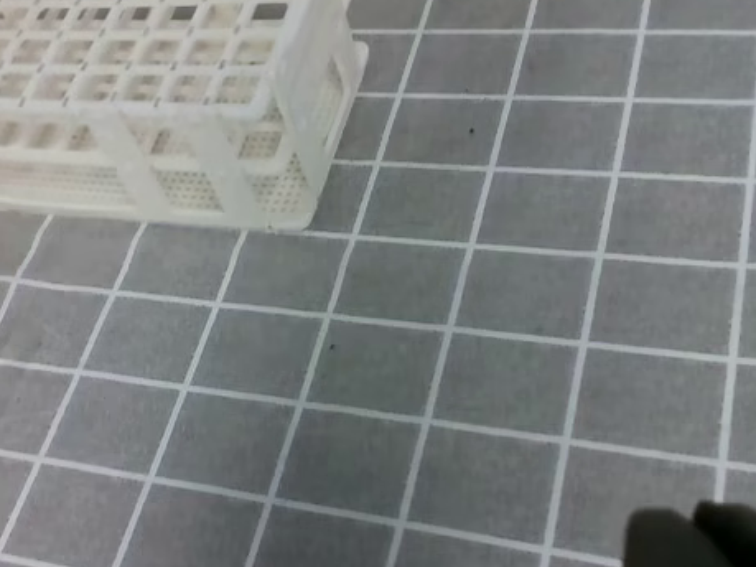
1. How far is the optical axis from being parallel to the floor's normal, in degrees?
37
